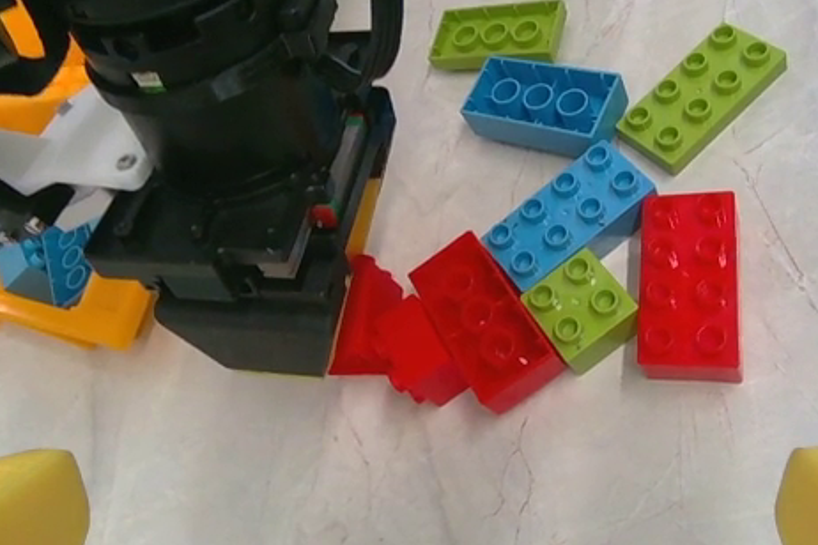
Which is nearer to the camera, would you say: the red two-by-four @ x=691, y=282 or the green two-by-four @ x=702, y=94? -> the red two-by-four
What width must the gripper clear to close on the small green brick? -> ~3.1 cm
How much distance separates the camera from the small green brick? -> ~24.7 cm
